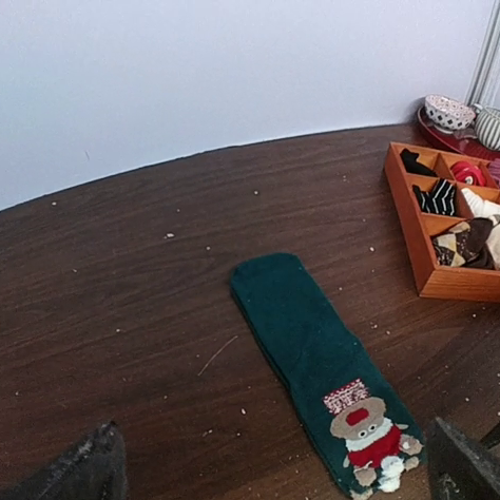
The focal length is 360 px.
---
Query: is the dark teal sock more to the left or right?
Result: Right
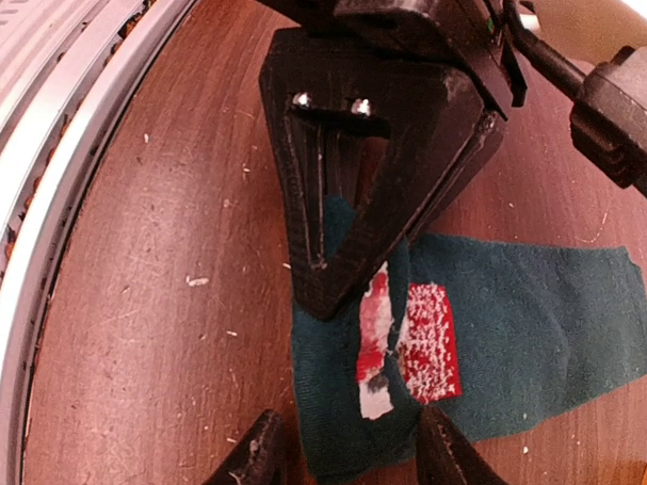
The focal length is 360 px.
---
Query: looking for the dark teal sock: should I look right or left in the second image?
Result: Right
